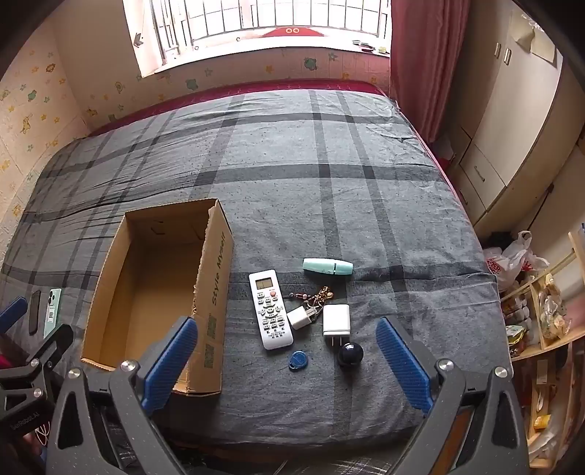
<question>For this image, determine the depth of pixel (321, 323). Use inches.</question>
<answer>I'd say 14.0 in.</answer>
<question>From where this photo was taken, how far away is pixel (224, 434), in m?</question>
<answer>It's about 0.260 m away.</answer>
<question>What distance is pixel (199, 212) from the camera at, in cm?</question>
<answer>Looks like 37.4 cm.</answer>
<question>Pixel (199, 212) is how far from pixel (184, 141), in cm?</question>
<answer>~47.6 cm</answer>
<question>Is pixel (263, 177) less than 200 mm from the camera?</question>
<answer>No</answer>
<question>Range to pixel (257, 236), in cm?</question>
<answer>Maybe 44.3 cm.</answer>
